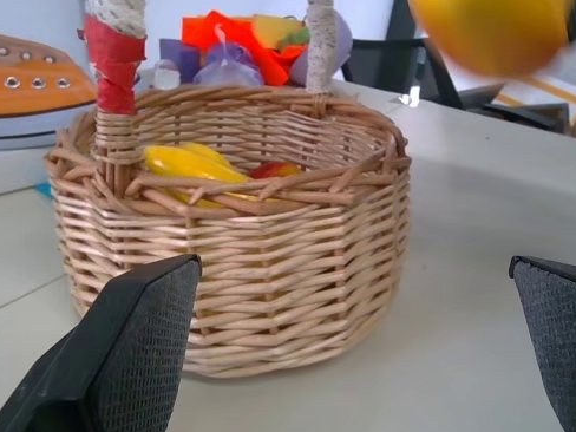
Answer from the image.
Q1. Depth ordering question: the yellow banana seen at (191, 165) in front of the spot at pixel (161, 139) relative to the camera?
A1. yes

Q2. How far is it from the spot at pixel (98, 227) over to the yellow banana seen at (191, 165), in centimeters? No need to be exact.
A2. 7 cm

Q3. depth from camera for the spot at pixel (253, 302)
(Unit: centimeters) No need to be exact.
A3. 21 cm

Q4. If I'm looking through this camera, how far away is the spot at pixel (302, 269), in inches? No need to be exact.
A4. 8 in

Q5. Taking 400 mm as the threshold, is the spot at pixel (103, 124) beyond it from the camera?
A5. no

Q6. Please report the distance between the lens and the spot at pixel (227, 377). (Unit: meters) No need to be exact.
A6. 0.22 m

